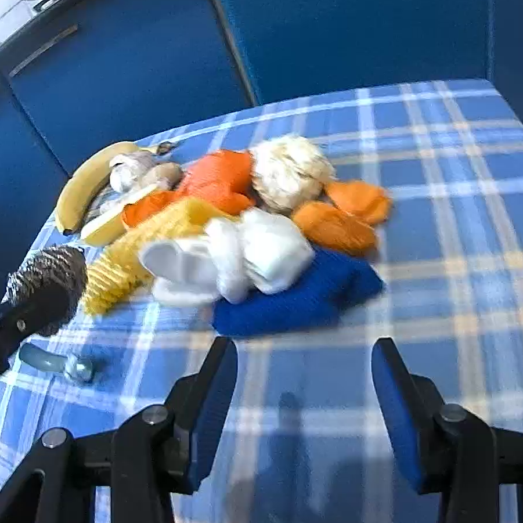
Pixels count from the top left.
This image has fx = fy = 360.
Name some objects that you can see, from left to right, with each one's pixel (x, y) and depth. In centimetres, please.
yellow banana: [74, 201], 33.4 cm
yellow cloth: [115, 274], 24.5 cm
garlic bulb: [125, 169], 32.3 cm
orange cloth: [222, 179], 23.5 cm
white cloth bundle: [264, 252], 16.8 cm
orange cloth: [325, 225], 20.5 cm
blue cloth: [334, 282], 17.4 cm
orange cloth: [370, 204], 22.8 cm

